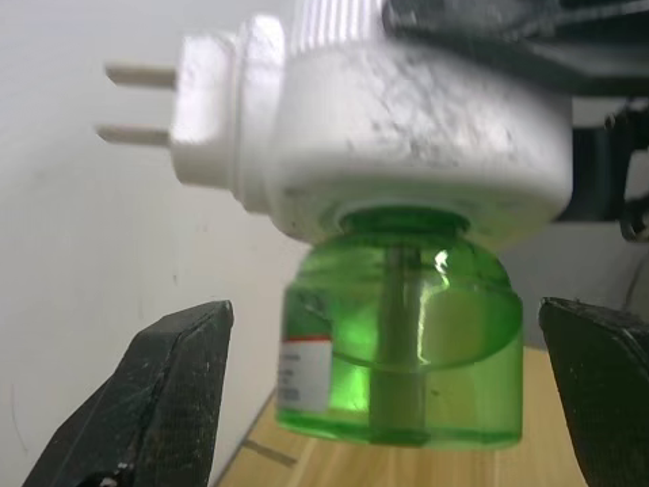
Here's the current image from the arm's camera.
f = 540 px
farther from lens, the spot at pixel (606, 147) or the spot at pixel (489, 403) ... the spot at pixel (606, 147)
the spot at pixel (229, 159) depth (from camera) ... 9.1 cm
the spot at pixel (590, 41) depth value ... 7.0 cm
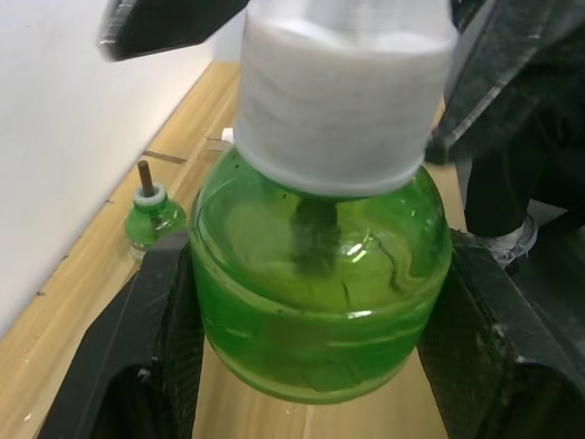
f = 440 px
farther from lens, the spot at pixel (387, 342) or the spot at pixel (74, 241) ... the spot at pixel (74, 241)
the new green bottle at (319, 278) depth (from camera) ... 6.1 cm
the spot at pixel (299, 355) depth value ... 6.8 cm
